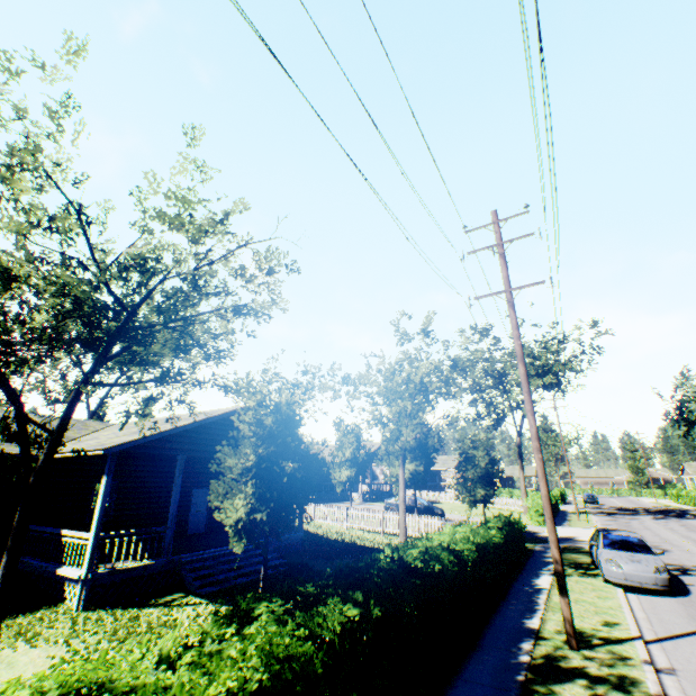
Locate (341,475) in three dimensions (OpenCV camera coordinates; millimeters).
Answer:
(-513, 9466, 26760)

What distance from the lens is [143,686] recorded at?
3171 millimetres

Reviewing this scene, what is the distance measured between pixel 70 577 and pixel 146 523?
20.4ft

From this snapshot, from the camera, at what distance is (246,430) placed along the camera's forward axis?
35.3 ft

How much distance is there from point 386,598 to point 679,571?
1725cm

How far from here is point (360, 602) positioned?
5861 mm

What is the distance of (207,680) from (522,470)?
45702mm

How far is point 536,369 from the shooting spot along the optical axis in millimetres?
43718

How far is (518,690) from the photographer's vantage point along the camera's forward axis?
6421 mm

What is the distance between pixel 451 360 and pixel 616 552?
9132 millimetres

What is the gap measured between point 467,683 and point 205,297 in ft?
29.4

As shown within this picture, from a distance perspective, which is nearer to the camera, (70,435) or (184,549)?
(184,549)

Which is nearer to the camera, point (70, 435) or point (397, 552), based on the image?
point (397, 552)

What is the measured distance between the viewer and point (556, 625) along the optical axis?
929cm

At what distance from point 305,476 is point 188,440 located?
17.7 feet

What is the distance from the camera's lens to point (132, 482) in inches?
649

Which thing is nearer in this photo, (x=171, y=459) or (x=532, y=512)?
(x=171, y=459)

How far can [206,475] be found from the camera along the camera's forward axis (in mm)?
19895

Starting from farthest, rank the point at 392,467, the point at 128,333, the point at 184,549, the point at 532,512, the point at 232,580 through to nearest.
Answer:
1. the point at 532,512
2. the point at 392,467
3. the point at 184,549
4. the point at 232,580
5. the point at 128,333

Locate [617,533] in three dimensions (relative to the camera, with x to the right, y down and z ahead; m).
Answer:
(10.68, 7.37, 14.42)

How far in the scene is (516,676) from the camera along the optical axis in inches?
272

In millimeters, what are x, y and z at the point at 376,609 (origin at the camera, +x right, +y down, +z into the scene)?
(419, 3941, 5433)

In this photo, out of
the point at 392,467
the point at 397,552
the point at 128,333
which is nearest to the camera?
the point at 128,333
